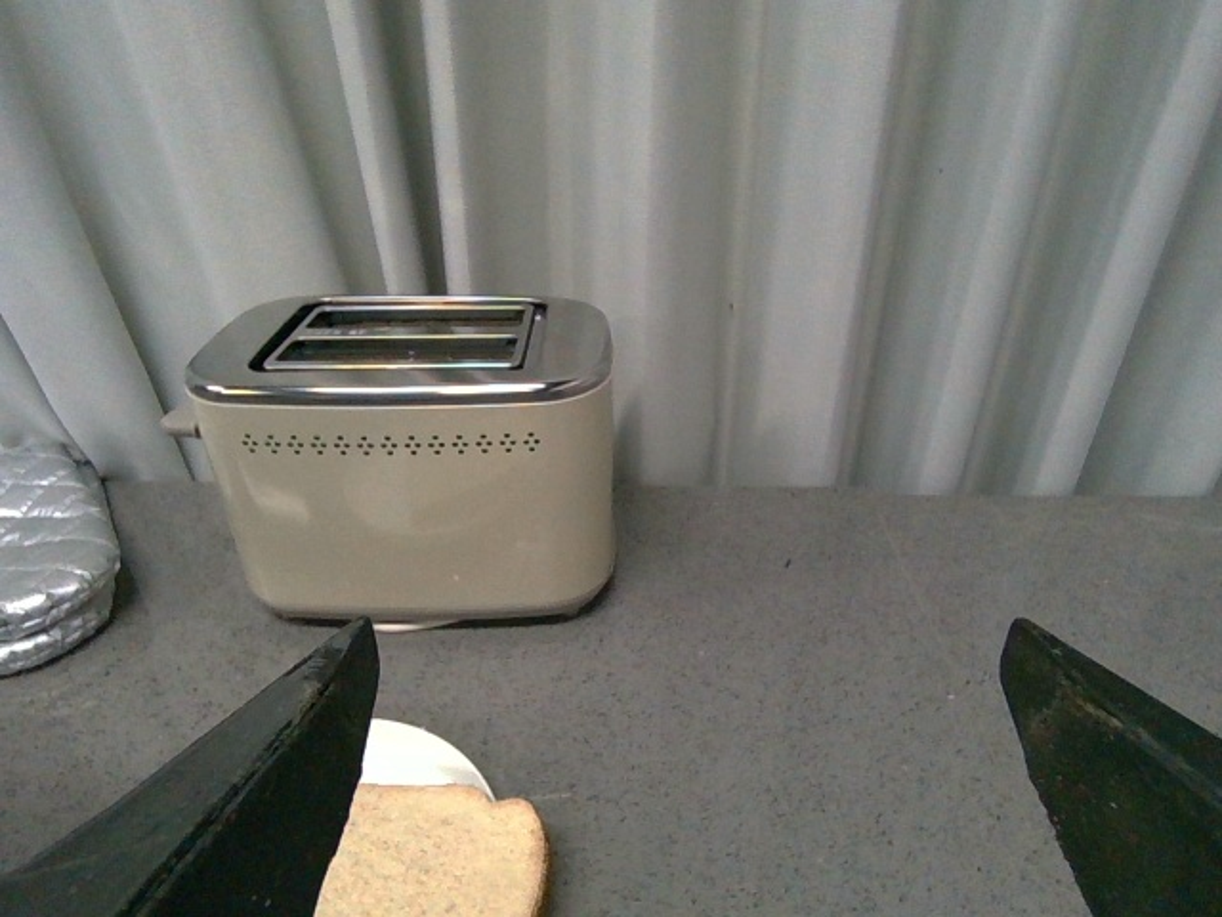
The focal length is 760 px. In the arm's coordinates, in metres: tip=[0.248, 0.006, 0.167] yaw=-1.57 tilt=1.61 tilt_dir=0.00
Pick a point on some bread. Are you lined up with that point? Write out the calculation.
Bread: at (430, 851)
Going straight down, the gripper lands: below the picture
Error right in the picture ≈ -0.099 m
Error up in the picture ≈ 0.149 m
Picture right, in the arm's axes = (cos(yaw), sin(yaw)) = (cos(-1.57), sin(-1.57)) = (0.001, -1.000)
Picture up, in the arm's axes = (-sin(yaw), cos(yaw)) = (1.000, 0.001)
Move = error right × picture right + error up × picture up = -0.099 × (0.001, -1.000) + 0.149 × (1.000, 0.001) = (0.149, 0.099) m
Target = tip + move = (0.248, 0.006) + (0.149, 0.099) = (0.397, 0.105) m
Distance to move = √(0.149² + 0.099²) = 0.179 m
Lined up (within 0.02 m)? 0.179 ≥ 0.02, so no
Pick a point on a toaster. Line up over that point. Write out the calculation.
Toaster: at (409, 459)
Going straight down, the gripper lands: below the picture
Error right in the picture ≈ -0.128 m
Error up in the picture ≈ 0.309 m
Picture right, in the arm's axes = (cos(yaw), sin(yaw)) = (cos(-1.57), sin(-1.57)) = (0.001, -1.000)
Picture up, in the arm's axes = (-sin(yaw), cos(yaw)) = (1.000, 0.001)
Move = error right × picture right + error up × picture up = -0.128 × (0.001, -1.000) + 0.309 × (1.000, 0.001) = (0.309, 0.128) m
Target = tip + move = (0.248, 0.006) + (0.309, 0.128) = (0.557, 0.134) m
Distance to move = √(0.309² + 0.128²) = 0.334 m
Lined up before the move (within 0.02 m)? 0.334 ≥ 0.02, so no
